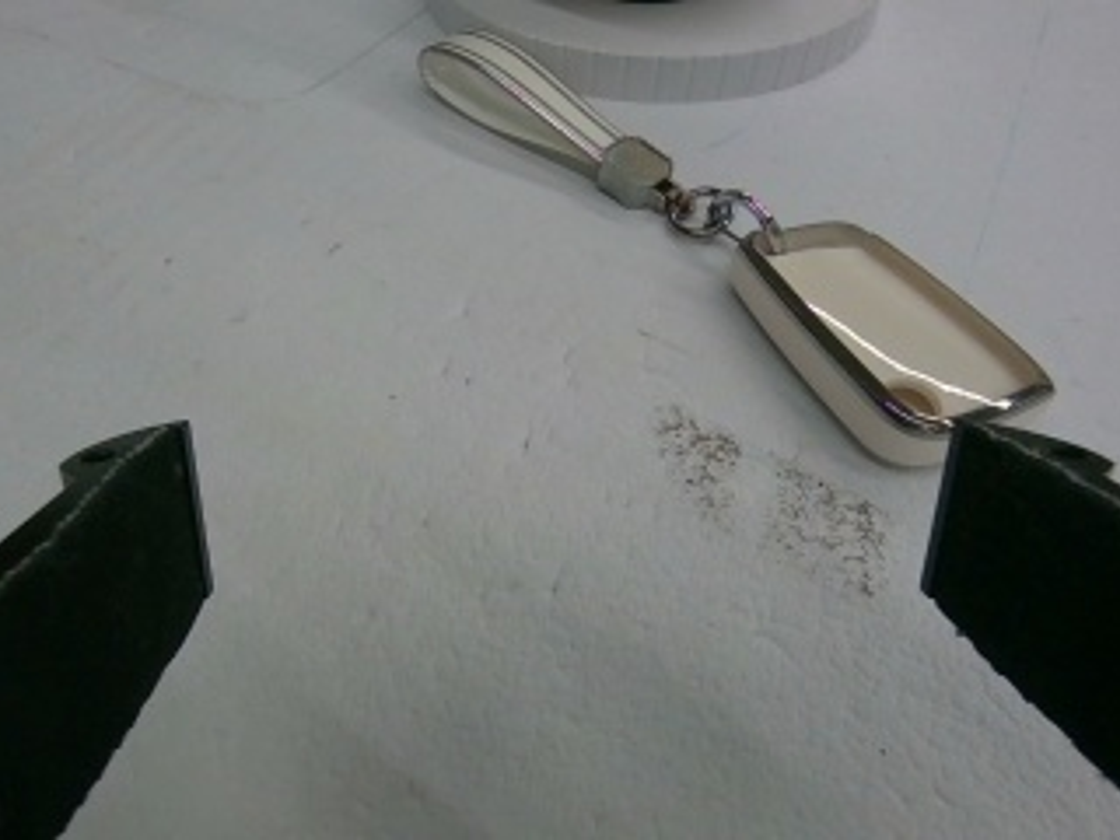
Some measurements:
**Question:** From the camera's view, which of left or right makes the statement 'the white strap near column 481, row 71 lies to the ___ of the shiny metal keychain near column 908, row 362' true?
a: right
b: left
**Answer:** b

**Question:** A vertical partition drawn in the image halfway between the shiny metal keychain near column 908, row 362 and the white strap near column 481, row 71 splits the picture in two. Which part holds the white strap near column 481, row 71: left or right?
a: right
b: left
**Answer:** b

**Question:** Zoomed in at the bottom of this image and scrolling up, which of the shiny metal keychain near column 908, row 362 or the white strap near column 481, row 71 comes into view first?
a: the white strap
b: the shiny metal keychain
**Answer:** b

